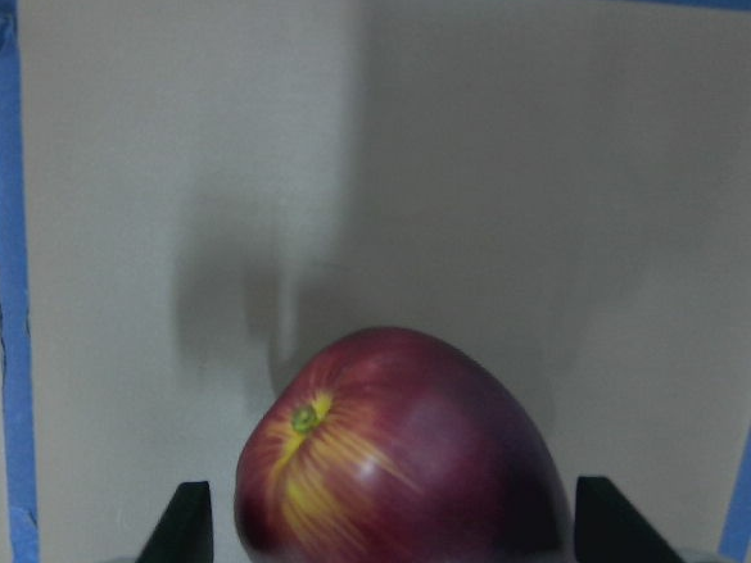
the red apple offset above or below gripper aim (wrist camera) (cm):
up: 2
